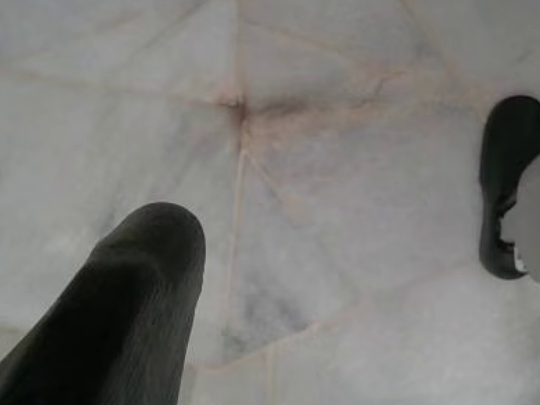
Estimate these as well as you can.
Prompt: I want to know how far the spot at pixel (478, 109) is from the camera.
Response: 55.9 cm

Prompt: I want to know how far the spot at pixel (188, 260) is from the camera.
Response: 9.4 cm

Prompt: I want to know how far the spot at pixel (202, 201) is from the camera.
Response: 64.4 cm

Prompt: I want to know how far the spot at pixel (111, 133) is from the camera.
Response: 66.2 cm

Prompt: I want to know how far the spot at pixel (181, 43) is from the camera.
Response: 62.9 cm

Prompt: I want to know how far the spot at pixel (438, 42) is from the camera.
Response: 56.2 cm

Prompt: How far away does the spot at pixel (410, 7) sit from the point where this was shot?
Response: 56.5 cm

